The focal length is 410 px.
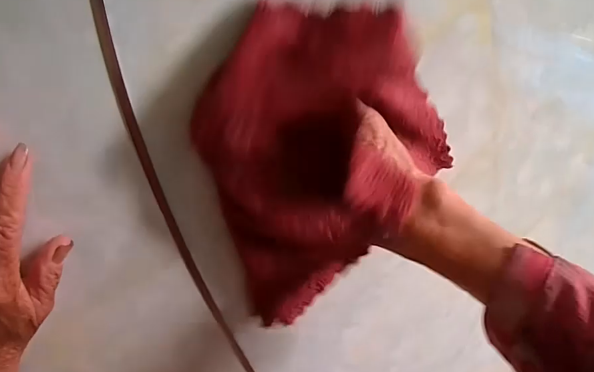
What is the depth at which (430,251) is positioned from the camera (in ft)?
0.85

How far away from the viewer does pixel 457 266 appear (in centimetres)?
25.6

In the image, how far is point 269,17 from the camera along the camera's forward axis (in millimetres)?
203

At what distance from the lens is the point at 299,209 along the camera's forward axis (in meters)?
0.24

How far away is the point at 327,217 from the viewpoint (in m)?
0.25

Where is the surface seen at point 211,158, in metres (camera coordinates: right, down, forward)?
(-0.047, -0.015, 0.217)

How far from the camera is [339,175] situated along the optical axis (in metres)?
0.23

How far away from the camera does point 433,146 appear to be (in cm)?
30.4

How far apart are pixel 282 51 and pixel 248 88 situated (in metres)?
0.03

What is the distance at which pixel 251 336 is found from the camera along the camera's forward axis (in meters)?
0.35

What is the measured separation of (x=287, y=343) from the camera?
0.37 metres

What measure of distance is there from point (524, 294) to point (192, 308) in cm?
24.3

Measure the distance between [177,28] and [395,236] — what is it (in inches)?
7.23

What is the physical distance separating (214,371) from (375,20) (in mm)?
319

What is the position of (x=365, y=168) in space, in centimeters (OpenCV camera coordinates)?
(4.0, -1.1, 23.9)

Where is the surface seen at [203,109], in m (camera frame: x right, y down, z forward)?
(-0.049, -0.039, 0.208)
